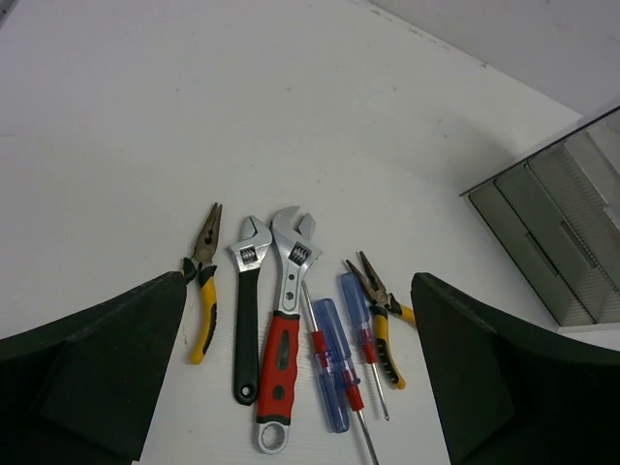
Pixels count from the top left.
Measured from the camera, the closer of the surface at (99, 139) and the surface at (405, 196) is the surface at (99, 139).
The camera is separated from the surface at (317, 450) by thirty-seven centimetres.
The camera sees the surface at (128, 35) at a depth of forty-three centimetres.
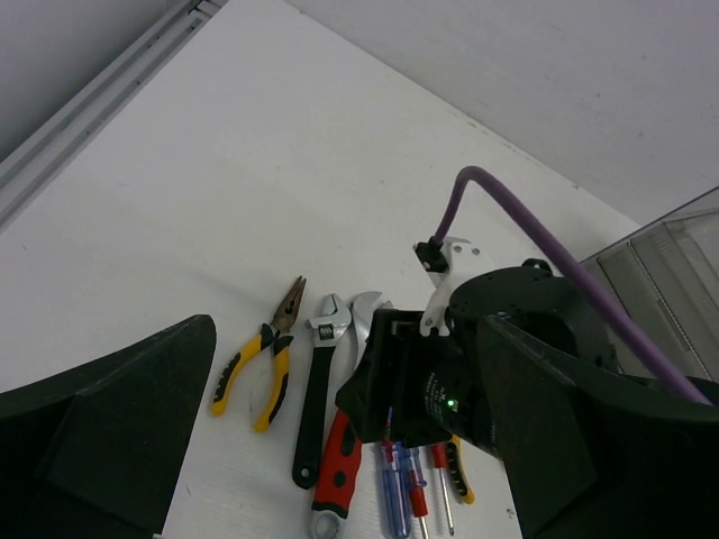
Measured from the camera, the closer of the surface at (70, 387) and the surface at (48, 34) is the surface at (70, 387).
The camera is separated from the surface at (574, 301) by twenty centimetres.
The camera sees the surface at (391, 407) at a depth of thirty-one centimetres.
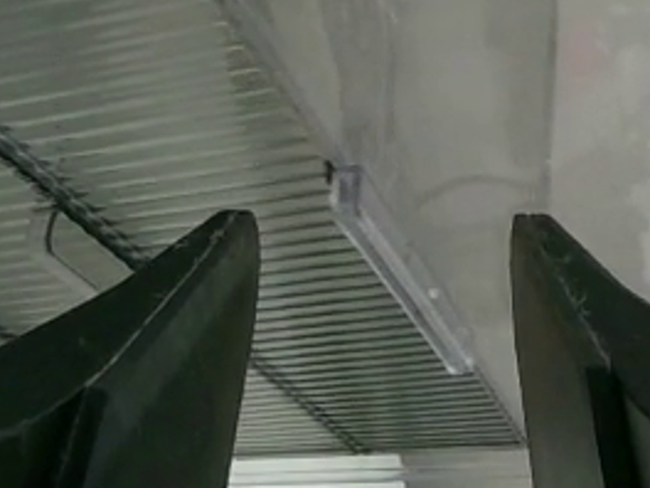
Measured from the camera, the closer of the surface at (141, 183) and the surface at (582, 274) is the surface at (582, 274).
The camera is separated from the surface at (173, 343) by ten centimetres.
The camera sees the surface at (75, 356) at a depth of nine centimetres.
